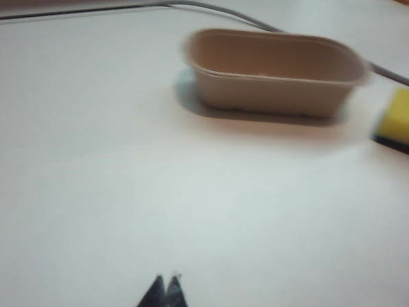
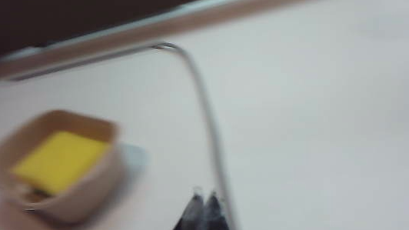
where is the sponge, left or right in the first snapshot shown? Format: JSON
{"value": "right"}
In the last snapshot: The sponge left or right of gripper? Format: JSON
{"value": "left"}
